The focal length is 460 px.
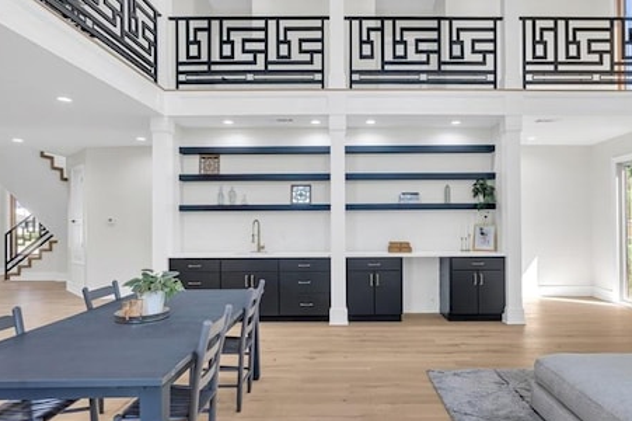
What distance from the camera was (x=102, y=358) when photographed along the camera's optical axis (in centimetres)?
190

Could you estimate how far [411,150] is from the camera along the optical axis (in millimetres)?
6257

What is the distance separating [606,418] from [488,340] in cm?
282

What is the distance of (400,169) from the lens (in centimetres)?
639

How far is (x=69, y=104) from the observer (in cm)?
524

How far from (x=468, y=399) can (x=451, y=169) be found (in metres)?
3.80

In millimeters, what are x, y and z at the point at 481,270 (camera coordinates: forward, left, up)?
(5671, -2117, -762)

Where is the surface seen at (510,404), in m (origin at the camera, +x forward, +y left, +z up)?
(3.01, -1.34, -1.33)

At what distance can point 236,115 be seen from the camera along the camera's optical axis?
19.2 ft

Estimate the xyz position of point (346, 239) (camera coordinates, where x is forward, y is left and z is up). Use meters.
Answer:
(6.43, -0.45, -0.41)

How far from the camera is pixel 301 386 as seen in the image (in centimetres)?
357

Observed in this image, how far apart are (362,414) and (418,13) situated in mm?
7853

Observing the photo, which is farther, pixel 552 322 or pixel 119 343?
pixel 552 322

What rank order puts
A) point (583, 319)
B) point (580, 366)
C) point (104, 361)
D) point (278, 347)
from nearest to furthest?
point (104, 361)
point (580, 366)
point (278, 347)
point (583, 319)

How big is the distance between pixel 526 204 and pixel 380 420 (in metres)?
5.66

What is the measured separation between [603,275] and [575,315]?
1.57 meters

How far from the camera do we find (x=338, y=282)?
18.8ft

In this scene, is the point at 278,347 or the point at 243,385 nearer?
the point at 243,385

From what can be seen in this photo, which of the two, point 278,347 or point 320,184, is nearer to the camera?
point 278,347

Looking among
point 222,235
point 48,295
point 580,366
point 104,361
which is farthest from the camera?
point 48,295

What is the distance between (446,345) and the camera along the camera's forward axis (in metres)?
4.59

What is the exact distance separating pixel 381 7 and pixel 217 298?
7.00 m

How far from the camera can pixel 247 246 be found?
655cm
